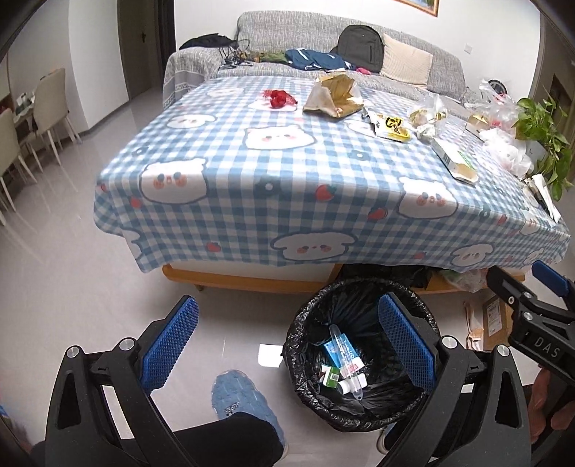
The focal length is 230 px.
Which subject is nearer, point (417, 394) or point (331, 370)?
point (417, 394)

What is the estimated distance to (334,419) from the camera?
237 mm

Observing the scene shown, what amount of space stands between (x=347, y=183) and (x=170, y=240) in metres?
0.282

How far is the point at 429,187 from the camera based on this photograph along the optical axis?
0.867ft

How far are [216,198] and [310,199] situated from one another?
11.5 centimetres

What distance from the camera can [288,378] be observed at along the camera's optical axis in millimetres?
500

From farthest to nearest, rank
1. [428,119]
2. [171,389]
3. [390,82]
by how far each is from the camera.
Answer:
[390,82] > [171,389] > [428,119]

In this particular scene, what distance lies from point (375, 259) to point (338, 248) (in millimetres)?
84

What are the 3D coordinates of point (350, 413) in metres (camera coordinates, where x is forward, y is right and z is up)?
(0.252, 0.097, -0.275)

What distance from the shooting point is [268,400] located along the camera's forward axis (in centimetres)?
45.9

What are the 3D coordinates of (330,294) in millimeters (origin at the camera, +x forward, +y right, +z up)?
(386, 77, -108)

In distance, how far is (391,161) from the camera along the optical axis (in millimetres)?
295

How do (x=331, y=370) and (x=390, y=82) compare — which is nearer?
(x=331, y=370)

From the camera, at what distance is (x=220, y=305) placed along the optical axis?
614 millimetres

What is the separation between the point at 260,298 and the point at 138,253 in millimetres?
392

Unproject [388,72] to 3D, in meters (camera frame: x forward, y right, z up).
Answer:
(1.188, 0.723, 1.156)

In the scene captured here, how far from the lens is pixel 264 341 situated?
56.1cm

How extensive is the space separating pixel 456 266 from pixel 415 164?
247 mm

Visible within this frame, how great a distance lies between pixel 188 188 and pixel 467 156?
22.36 inches

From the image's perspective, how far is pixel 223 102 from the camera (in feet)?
1.396

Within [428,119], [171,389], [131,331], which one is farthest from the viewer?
[131,331]

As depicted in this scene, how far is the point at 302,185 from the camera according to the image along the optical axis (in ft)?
0.828
